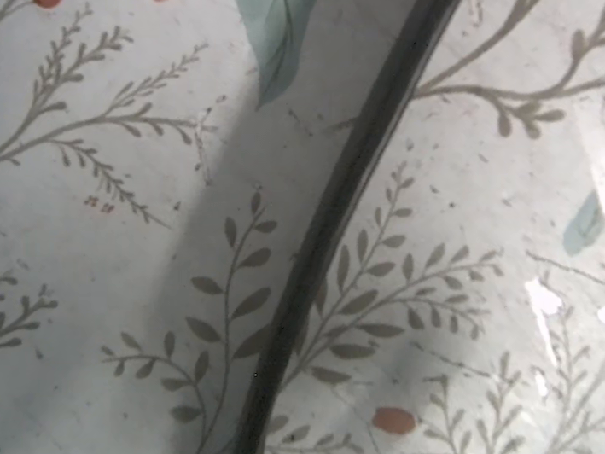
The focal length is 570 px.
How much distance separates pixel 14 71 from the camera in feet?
0.397

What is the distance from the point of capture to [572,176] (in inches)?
4.74

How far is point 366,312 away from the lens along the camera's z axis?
0.129 meters

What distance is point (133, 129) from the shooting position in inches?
4.83

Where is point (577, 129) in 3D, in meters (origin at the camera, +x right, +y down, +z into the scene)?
(0.057, -0.019, 0.118)

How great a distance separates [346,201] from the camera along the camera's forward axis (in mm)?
124

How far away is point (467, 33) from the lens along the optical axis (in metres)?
0.115

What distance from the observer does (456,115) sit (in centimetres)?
11.9

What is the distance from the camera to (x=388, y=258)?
12.6 cm

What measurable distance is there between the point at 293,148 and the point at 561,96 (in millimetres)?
56

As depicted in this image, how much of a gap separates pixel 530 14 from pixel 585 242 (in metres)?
0.046

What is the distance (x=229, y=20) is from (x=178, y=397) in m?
0.080

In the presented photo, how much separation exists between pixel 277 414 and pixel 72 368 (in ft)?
0.157

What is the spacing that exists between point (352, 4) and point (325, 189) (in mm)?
36

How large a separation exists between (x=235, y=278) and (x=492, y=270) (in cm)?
5.6

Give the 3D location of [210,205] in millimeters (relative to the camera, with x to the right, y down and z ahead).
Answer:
(-20, -5, 125)

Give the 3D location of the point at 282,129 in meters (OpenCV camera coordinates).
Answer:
(-0.004, -0.020, 0.121)

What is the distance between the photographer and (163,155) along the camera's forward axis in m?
0.124
